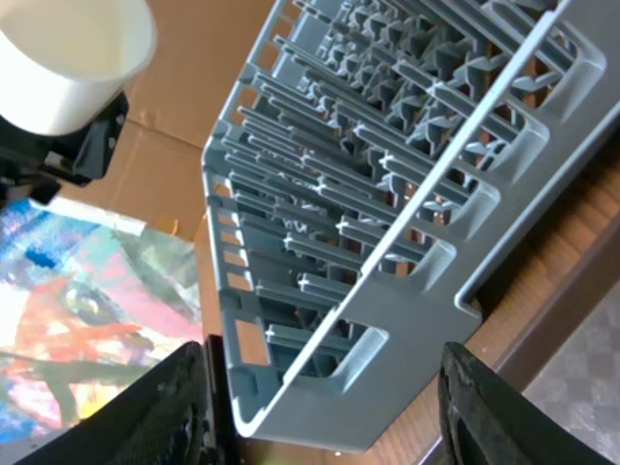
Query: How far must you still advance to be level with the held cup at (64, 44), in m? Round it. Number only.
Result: 0.15
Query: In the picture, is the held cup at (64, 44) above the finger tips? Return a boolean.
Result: true
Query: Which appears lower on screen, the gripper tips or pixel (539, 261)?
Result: the gripper tips
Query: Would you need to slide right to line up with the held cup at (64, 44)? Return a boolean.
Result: false
